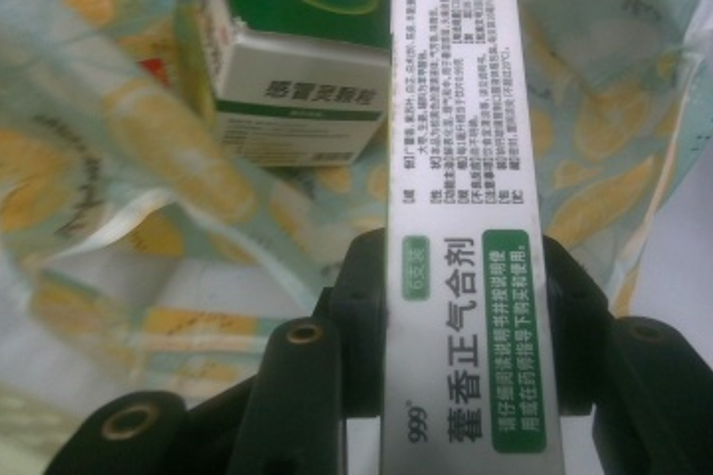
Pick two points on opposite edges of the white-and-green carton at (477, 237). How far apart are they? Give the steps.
True size ≈ 2.5 cm
Edge pixels: (387, 237), (541, 237)
Size in the image = 541 − 387 = 154 px
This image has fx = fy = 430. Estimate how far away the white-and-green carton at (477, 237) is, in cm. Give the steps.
Depth = focal length × true size / size in the image = 430 × 2.5 / 154 = 7.0 cm
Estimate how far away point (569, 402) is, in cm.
7.1
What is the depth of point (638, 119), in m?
0.186
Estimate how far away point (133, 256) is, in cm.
20.6
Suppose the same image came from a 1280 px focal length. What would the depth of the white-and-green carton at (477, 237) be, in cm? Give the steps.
Depth = focal length × true size / size in the image = 1280 × 2.5 / 154 = 20.8 cm
